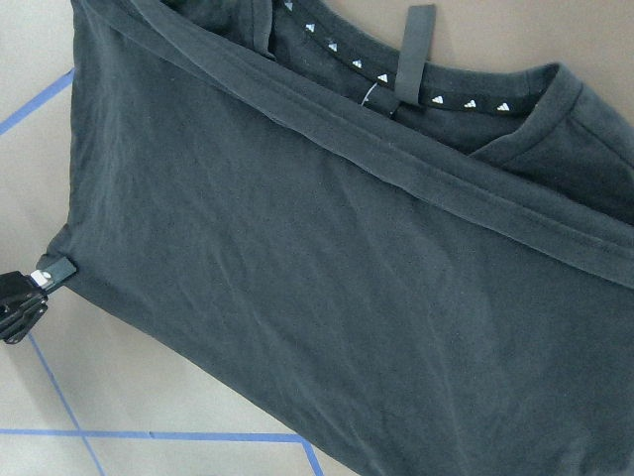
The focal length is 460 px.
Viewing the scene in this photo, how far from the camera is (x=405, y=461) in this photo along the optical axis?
380mm

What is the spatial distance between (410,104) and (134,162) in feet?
0.841

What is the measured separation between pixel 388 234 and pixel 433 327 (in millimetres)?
75

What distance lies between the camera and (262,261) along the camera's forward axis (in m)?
0.379

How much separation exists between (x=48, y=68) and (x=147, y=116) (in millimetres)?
122

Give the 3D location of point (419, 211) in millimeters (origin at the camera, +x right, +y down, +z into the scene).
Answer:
(67, -17, 305)

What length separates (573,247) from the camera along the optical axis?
0.266 meters

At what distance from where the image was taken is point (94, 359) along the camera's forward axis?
554 millimetres

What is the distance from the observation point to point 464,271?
0.302 m

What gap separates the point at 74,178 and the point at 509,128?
40.3 cm

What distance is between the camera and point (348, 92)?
0.304 meters

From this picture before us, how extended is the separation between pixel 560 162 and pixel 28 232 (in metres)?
0.544

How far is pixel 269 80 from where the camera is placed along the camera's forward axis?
31.7cm

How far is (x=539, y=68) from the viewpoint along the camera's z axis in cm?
24.9

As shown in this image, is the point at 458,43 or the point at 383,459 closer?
the point at 458,43

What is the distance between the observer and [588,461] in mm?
305

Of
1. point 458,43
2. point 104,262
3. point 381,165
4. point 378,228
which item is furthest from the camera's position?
point 104,262

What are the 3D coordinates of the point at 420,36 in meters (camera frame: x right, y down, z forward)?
(0.061, -0.120, 0.275)

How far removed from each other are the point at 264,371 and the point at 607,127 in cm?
32.5

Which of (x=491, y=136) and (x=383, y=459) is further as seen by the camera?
(x=383, y=459)

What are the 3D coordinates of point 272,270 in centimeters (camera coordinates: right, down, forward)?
(-3.7, 2.8, 37.7)

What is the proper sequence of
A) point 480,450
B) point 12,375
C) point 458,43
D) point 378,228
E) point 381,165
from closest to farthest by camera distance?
point 458,43
point 381,165
point 378,228
point 480,450
point 12,375

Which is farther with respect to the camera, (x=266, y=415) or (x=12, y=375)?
(x=12, y=375)
